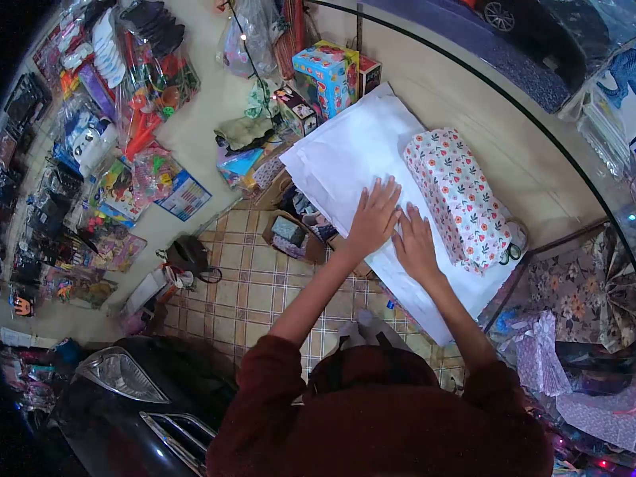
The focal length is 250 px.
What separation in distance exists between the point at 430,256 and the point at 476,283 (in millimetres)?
135

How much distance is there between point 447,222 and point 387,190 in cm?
13.5

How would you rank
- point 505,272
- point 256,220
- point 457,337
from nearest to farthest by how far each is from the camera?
point 457,337 → point 505,272 → point 256,220

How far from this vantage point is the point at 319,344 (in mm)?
1373

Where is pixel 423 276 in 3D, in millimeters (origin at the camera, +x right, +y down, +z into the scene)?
(188, 69, 406)

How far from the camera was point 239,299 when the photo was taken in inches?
59.16

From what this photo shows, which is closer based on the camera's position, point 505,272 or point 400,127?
point 505,272

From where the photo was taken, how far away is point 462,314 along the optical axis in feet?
1.206

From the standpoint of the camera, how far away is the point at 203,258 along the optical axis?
5.240 ft

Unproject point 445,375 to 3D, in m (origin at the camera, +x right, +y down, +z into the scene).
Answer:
(0.769, 0.875, 1.207)

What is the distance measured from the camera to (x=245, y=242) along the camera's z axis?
1617mm

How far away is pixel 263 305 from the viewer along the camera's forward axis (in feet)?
4.881

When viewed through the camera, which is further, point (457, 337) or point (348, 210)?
point (348, 210)

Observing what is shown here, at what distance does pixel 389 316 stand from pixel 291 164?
1.194 metres

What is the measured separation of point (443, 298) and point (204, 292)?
1.547 m

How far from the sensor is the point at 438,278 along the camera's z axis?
402 millimetres

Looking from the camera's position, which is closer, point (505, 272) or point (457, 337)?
point (457, 337)

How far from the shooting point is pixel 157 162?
3.088 feet

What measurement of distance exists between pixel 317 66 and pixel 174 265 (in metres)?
1.533

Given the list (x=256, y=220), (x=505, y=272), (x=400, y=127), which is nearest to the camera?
(x=505, y=272)

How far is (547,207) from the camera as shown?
33.3 cm

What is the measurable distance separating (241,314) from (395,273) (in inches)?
51.27

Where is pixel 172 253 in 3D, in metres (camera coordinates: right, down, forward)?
(-0.987, 0.100, 1.435)
